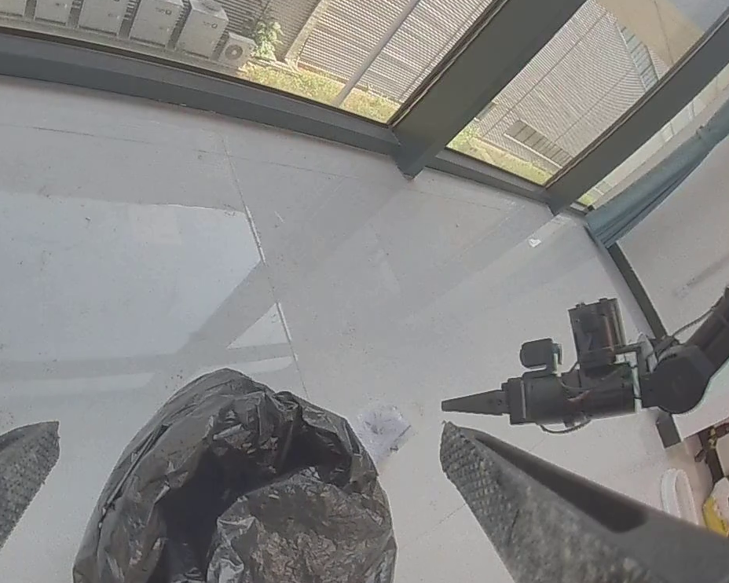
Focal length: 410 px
How far off is the spot at pixel <409, 14> from whoever took this picture, in inches? No need to be exact. Say it as you would aloud.
Thirty-seven inches.
If you measured straight from the spot at pixel <470, 82> to the spot at pixel <24, 91> with a ruler, what would you get, in inches? No need to be exact. Say it as you would aloud.
Forty-four inches.
How much distance lies between the spot at pixel <409, 14> and the spot at pixel <585, 316>, point to point, in inches? No need to be exact. Say it as you would aloud.
Thirty-five inches.
From this vantage point, how far off is the spot at pixel <24, 91>, in inches? No need to be exact. Say it as you would aloud.
Twenty inches.
I'm trying to figure out if the spot at pixel <585, 316> or the spot at pixel <341, 220> is closer to the camera. Which?
The spot at pixel <585, 316>.
